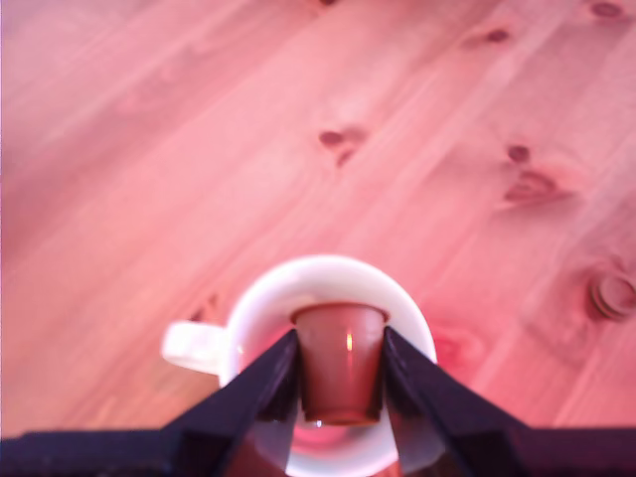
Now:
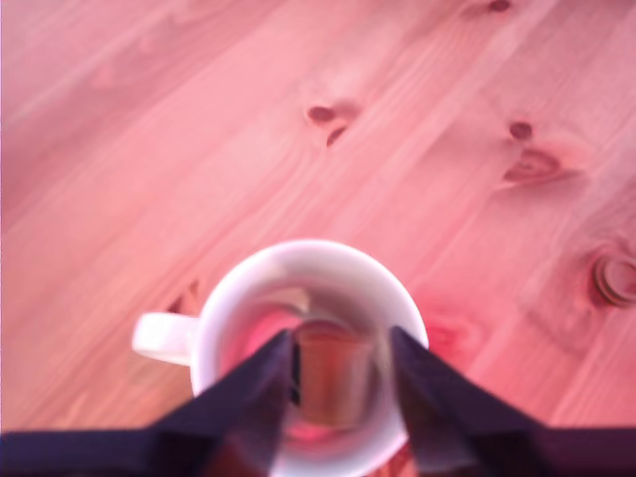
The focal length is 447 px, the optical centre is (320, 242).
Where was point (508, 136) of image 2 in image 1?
[507, 159]
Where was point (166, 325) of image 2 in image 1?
[195, 334]
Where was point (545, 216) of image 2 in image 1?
[542, 234]
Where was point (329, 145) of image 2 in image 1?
[339, 167]
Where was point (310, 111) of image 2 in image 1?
[321, 135]
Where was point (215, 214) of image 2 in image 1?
[232, 231]
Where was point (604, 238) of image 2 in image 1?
[599, 255]
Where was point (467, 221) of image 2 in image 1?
[469, 238]
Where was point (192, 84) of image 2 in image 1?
[211, 110]
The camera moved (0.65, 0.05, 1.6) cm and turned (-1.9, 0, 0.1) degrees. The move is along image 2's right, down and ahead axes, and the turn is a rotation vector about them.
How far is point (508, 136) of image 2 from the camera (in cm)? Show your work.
Match in image 1: (507, 159)
Lens distortion: small
With the camera's turn undone = (507, 159) rotated by (1.9, 0, -0.1) degrees = (508, 143)
Disparity in y = 143 - 136 = 7 px, too small to triangulate
Depth by eye ~ 28.9 cm
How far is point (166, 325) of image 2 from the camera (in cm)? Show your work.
Match in image 1: (195, 334)
Lens distortion: small
With the camera's turn undone = (195, 334) rotated by (1.9, 0, -0.1) degrees = (196, 319)
Disparity in x = 196 - 166 = 30 px
Pixels from centre = 196 - 320 = -124 px
Depth = (focal length * move right - pixels from centre * move ahead) / disparity = (447 * 0.65 - (-124) * 1.6) / 30 = (290.55 - (-198.4)) / 30 = 488.95 / 30 = 16.3 cm
